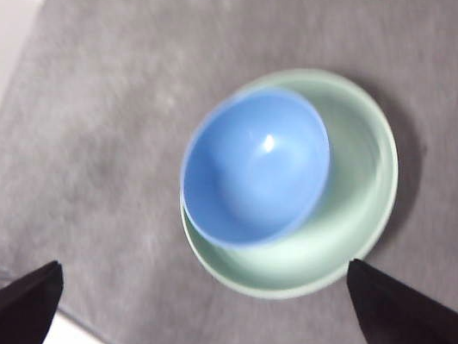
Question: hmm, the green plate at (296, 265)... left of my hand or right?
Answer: Right

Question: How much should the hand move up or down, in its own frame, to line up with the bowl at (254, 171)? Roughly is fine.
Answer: 0.05 metres down

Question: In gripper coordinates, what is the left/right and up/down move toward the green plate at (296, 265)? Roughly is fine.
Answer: 0.08 metres right / 0.11 metres down

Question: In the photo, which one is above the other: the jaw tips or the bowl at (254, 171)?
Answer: The bowl at (254, 171)

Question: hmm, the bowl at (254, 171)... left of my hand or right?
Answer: Right

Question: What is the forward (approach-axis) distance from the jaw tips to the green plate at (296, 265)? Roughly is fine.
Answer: About 0.17 metres

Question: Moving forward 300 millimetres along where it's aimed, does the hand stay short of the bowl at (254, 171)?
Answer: No

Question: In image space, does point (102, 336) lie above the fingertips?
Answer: No

